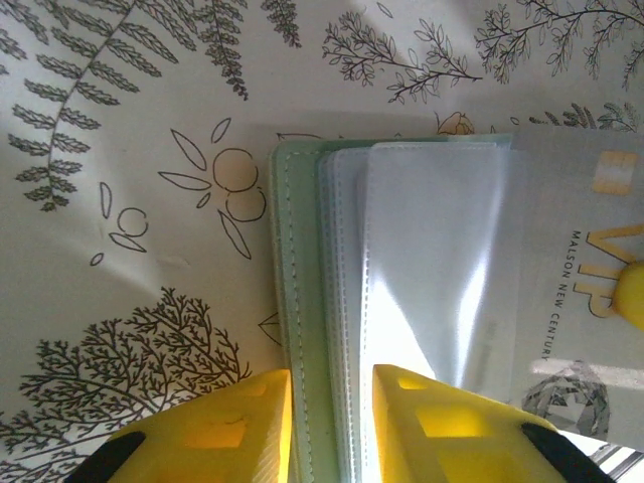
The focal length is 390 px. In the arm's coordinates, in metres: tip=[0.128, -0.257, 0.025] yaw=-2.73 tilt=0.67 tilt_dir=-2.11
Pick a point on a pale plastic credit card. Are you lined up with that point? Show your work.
Pale plastic credit card: pixel (594, 252)
Going straight down, the gripper lands at: (316, 374)
Gap right in the picture ≈ 0.085 m
Gap up in the picture ≈ 0.027 m
Picture right, in the arm's axes = (cos(yaw), sin(yaw)) = (cos(-2.73), sin(-2.73)) = (-0.916, -0.400)
Picture up, in the arm's axes = (-sin(yaw), cos(yaw)) = (0.400, -0.916)
Move = gap right × picture right + gap up × picture up = 0.085 × (-0.916, -0.400) + 0.027 × (0.400, -0.916) = (-0.067, -0.059) m
New position = tip + move = (0.128, -0.257) + (-0.067, -0.059) = (0.061, -0.316) m
Distance to move = √((-0.067)² + (-0.059)²) = 0.089 m
Lined up (within 0.02 m)? 0.089 ≥ 0.02, so no
